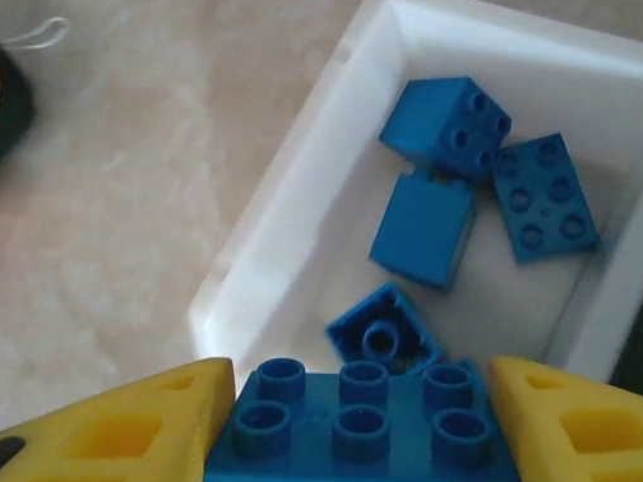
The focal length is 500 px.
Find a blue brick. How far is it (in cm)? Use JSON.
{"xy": [539, 189], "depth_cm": 20.2}
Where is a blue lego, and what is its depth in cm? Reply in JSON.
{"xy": [444, 125], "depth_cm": 19.3}
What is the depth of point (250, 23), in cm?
30.1
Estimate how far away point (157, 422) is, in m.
0.07
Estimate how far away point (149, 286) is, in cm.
26.9
